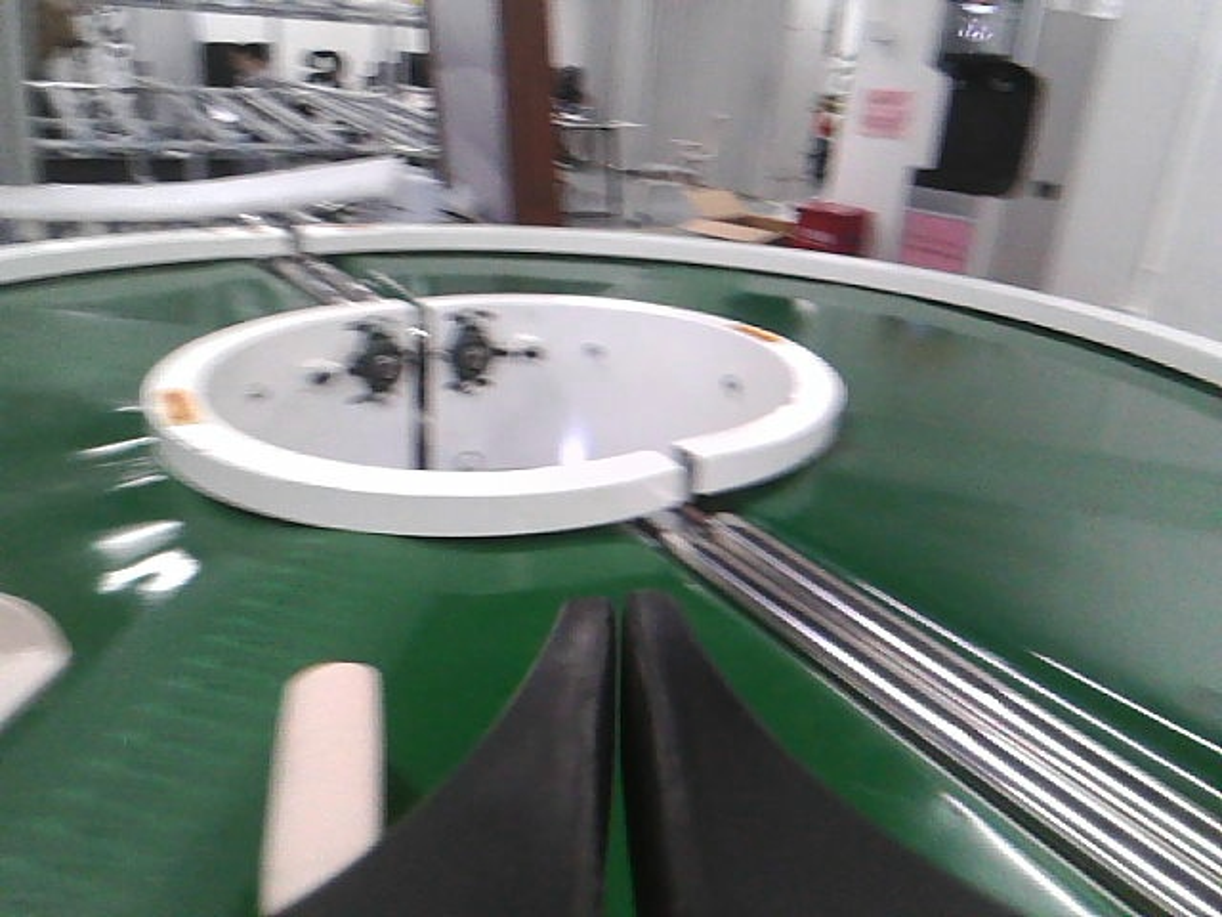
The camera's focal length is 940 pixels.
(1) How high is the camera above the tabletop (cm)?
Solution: 31.7
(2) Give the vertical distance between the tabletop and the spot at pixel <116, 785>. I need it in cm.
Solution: 0.0
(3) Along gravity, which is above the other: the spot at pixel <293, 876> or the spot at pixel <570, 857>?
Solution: spot at pixel <570, 857>
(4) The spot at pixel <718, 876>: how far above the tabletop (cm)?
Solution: 26.5
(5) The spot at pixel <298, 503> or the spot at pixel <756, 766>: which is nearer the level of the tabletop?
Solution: spot at pixel <298, 503>
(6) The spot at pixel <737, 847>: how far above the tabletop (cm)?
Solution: 26.5
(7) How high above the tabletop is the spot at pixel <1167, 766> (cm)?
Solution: 0.0
